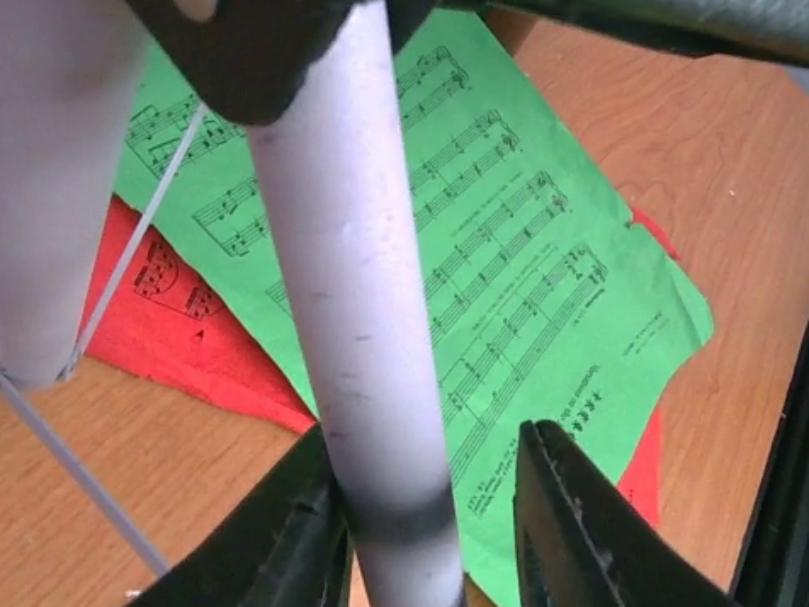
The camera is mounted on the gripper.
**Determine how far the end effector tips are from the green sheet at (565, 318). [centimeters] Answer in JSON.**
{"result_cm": 25.7}

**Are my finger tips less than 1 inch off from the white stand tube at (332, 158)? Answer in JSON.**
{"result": false}

